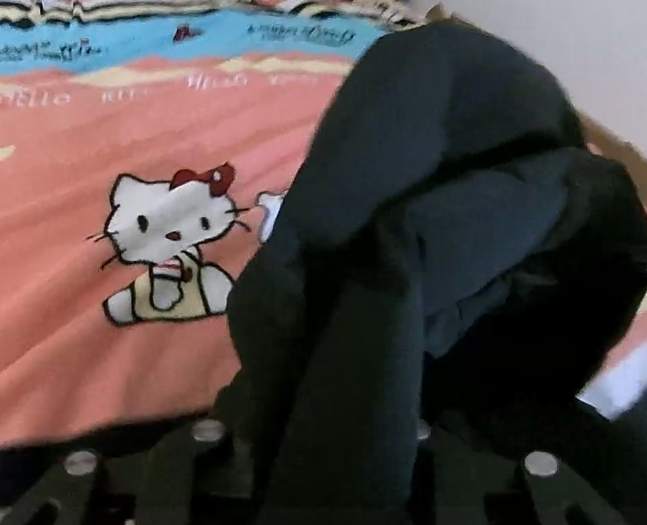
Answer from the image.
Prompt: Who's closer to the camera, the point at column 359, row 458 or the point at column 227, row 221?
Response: the point at column 359, row 458

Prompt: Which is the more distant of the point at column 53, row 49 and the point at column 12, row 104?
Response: the point at column 53, row 49

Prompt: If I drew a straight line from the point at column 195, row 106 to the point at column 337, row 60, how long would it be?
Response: 0.398 m

